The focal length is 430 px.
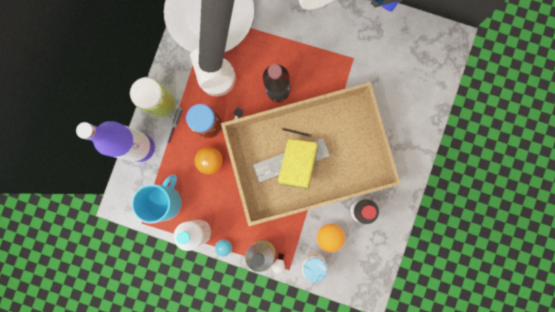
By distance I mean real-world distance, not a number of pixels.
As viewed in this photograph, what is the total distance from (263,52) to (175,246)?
122.8cm

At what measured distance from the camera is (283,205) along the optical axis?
1.10 metres

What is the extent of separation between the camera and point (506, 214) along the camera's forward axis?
1987mm

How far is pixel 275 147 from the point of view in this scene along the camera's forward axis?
1120 mm

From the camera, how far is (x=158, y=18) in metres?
1.58

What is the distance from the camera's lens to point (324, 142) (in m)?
1.08

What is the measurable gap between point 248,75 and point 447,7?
1.813ft

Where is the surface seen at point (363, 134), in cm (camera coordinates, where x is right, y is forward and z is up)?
(22.5, 111.3, 5.5)

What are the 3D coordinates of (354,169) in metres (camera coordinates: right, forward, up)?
(0.199, 1.106, -0.034)

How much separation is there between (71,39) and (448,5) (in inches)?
38.76

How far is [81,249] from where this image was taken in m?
2.07

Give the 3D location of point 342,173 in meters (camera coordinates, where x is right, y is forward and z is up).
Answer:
(0.169, 1.106, -0.046)

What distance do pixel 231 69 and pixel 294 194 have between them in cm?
36.1

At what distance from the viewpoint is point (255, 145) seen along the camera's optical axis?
44.23 inches

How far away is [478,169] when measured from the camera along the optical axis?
2.01 metres

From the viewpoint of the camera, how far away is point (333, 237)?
103.2 centimetres

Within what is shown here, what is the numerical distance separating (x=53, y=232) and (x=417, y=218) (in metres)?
1.74

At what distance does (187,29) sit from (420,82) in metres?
0.63
